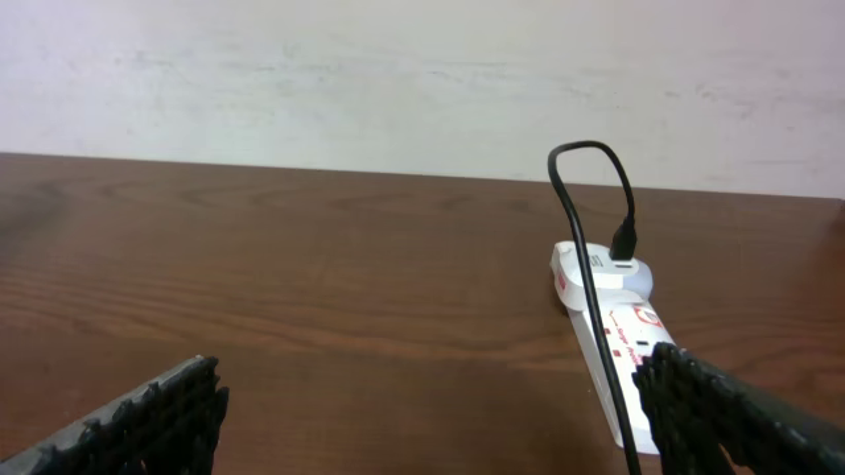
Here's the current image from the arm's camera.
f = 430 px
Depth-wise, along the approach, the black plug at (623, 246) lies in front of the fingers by 233mm.
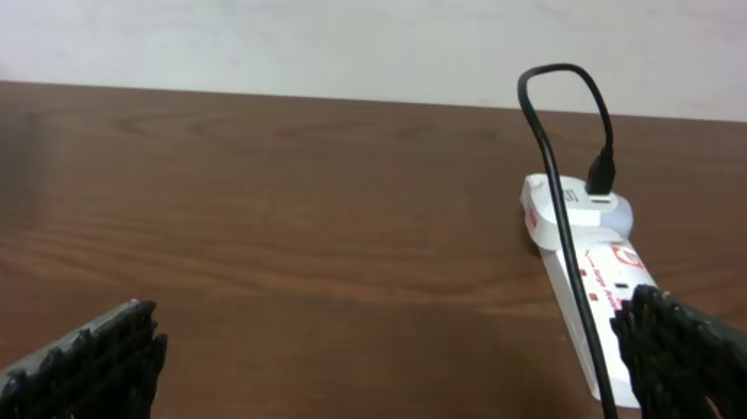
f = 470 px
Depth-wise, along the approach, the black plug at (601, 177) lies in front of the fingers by 233mm.
